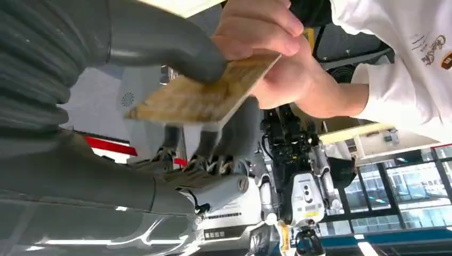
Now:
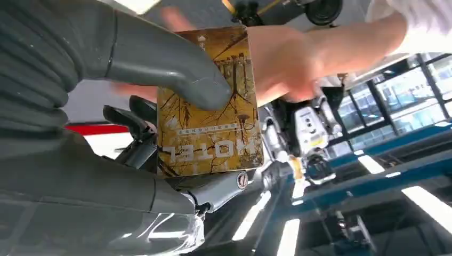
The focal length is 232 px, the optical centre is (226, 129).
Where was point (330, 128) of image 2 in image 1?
[329, 202]
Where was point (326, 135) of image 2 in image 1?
[323, 208]
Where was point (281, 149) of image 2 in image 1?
[272, 211]
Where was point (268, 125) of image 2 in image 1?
[264, 182]
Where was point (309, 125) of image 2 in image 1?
[307, 193]
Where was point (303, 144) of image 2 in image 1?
[296, 212]
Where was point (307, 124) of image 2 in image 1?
[304, 191]
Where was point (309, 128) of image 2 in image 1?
[306, 196]
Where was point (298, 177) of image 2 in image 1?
[285, 248]
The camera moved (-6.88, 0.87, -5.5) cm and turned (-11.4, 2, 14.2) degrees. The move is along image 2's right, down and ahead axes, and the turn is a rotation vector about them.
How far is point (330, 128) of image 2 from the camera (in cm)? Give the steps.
Match in image 1: (329, 202)
Lens distortion: small
Corrected for the turn = (329, 202) rotated by (11.4, -2, -14.2) degrees = (325, 129)
Disparity in x = 325 - 330 = -5 px, too small to triangulate
Depth by eye ~ 199.2 cm
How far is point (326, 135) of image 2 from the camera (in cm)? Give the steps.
Match in image 1: (323, 208)
Lens distortion: small
Corrected for the turn = (323, 208) rotated by (11.4, -2, -14.2) degrees = (320, 135)
Disparity in x = 320 - 326 = -6 px, too small to triangulate
Depth by eye ~ 186.6 cm
